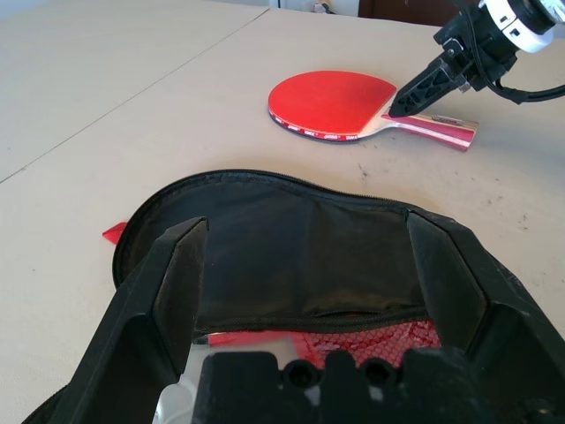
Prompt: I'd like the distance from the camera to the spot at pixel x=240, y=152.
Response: 37.5 cm

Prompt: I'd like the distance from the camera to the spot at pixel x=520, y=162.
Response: 35.5 cm

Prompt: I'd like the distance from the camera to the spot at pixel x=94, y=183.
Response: 34.1 cm

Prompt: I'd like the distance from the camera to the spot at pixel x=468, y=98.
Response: 44.2 cm

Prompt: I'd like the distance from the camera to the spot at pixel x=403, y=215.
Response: 29.1 cm

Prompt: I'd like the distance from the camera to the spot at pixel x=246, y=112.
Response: 43.0 cm

